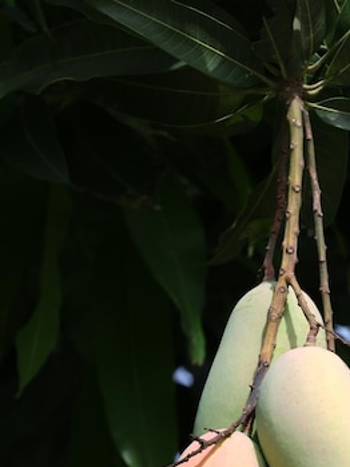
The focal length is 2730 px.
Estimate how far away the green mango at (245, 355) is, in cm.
151.2
